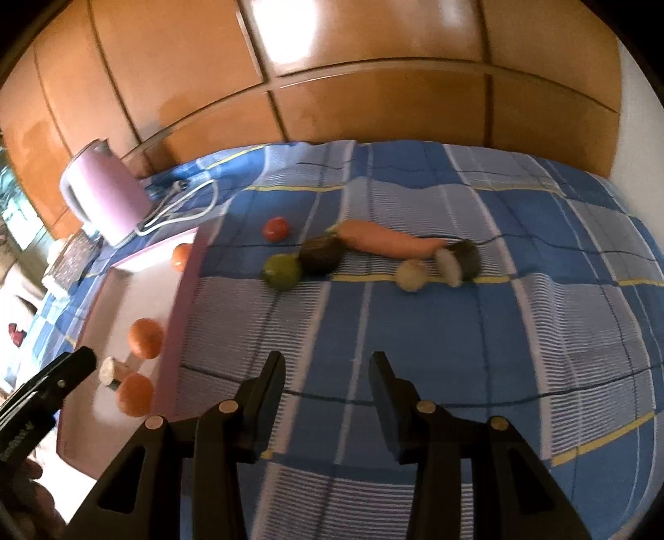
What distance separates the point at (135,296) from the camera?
27.2 centimetres
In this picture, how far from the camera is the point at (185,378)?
18.5 centimetres
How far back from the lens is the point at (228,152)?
44.1 centimetres
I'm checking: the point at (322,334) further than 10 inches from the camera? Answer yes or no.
no
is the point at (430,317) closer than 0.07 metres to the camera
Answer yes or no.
no
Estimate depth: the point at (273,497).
11.7 centimetres
